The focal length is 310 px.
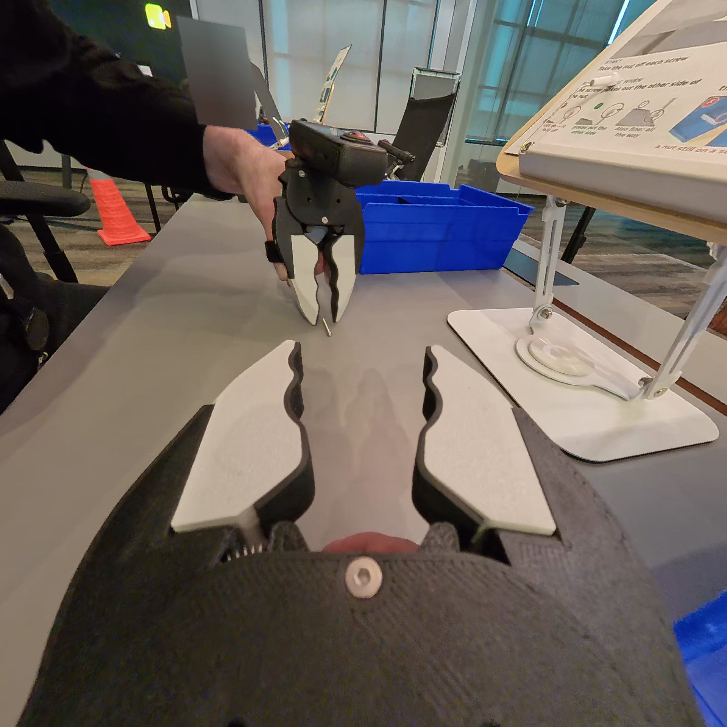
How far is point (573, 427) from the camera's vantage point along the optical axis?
0.813 ft

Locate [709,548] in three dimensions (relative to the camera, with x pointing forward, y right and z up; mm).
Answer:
(183, 208, -111)

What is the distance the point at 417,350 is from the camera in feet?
1.066

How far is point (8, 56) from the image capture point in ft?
0.875

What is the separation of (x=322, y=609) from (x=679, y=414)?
364 millimetres

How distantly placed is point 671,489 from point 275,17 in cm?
573.0

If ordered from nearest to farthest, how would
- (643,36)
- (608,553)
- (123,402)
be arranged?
(608,553)
(123,402)
(643,36)

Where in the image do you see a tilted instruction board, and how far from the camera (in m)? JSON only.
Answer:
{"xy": [629, 130], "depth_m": 0.232}

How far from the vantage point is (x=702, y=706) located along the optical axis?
12.4cm

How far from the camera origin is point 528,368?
0.309m

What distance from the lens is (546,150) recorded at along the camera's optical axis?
25.1 cm

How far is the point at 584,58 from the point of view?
14.785 ft

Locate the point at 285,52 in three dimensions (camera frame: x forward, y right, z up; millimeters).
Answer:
(3948, -1012, 4031)

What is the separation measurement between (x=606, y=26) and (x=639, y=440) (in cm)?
711.2

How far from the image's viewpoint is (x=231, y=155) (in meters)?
0.310

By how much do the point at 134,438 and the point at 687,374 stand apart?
52.3 centimetres

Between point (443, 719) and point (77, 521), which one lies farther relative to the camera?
point (77, 521)

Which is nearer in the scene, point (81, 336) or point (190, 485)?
point (190, 485)
